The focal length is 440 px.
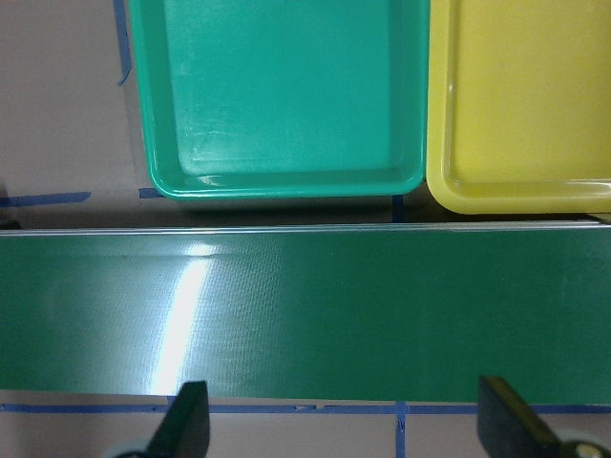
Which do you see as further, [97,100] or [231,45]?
[97,100]

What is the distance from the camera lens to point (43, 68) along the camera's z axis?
1.365ft

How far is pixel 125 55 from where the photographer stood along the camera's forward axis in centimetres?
40.6

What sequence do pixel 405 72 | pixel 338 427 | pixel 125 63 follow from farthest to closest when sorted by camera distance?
pixel 338 427 > pixel 125 63 > pixel 405 72

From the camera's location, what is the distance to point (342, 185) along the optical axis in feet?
1.27

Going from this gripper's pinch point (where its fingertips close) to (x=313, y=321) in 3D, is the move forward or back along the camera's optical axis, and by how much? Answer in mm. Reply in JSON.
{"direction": "forward", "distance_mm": 209}

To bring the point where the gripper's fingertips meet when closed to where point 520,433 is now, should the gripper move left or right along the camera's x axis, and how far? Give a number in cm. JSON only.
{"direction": "right", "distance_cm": 4.4}

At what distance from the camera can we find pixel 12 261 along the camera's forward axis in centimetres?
38.5

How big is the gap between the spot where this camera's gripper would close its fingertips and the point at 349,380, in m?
0.23

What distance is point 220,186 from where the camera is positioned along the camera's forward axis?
0.41m

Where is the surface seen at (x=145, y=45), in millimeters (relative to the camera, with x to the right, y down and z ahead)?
(-140, -159, 382)

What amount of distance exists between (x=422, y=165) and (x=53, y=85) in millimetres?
349

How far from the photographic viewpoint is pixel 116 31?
402mm

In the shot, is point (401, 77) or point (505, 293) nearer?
point (505, 293)

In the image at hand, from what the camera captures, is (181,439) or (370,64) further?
(370,64)

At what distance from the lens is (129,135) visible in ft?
1.38

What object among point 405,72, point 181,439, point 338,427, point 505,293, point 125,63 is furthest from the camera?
point 338,427

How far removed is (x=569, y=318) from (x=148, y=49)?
1.356 ft

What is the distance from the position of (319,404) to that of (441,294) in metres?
0.20

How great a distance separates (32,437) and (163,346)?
271 millimetres

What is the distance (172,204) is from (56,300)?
131 millimetres

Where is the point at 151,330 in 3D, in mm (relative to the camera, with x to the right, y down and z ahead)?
(-136, 88, 386)

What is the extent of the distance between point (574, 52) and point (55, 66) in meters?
0.46

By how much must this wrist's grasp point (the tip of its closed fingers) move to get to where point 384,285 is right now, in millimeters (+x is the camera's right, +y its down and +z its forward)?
(50, -12, 197)

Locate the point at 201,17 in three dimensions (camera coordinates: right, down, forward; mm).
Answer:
(-93, -186, 389)

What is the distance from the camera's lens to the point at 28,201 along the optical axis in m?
0.45

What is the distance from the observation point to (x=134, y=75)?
409 mm
